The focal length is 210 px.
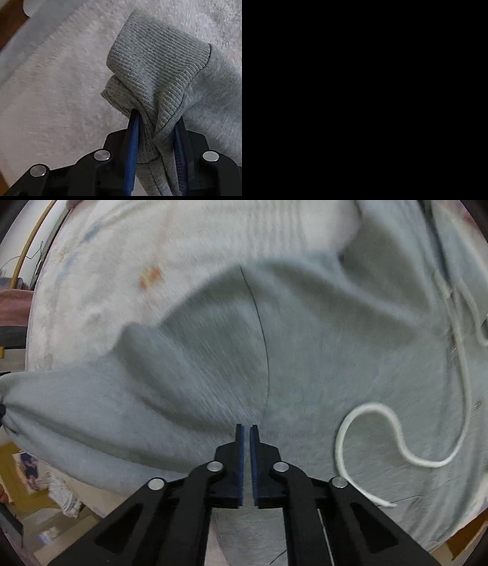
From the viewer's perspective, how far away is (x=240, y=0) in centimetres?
25.9

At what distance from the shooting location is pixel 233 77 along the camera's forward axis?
0.127m

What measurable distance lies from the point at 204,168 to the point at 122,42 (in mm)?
90

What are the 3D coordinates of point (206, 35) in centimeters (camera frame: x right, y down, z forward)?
(11.8, -8.6, 26.2)

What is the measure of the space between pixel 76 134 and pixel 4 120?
165 millimetres

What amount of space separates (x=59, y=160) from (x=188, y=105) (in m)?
0.236

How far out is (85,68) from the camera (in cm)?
30.6

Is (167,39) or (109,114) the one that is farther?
(109,114)

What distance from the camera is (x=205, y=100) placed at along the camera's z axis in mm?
131

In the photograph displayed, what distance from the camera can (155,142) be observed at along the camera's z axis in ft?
0.405

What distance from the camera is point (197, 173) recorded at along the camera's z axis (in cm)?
7.5

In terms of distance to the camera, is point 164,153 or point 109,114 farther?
point 109,114

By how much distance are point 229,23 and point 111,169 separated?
0.272 meters

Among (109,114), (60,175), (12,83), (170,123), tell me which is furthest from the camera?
(12,83)

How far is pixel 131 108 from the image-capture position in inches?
5.24

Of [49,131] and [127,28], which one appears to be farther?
[49,131]

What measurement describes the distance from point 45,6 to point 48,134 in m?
0.236

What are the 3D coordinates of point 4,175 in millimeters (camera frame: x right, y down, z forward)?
(-221, 153, 331)

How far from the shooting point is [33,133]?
32.2 centimetres

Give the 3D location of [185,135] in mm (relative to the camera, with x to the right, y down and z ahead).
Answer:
(31, 19, 98)

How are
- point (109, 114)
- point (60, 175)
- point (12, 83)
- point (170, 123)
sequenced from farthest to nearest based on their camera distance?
point (12, 83)
point (109, 114)
point (170, 123)
point (60, 175)

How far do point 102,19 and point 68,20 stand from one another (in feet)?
0.220

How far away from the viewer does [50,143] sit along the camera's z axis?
0.307 metres
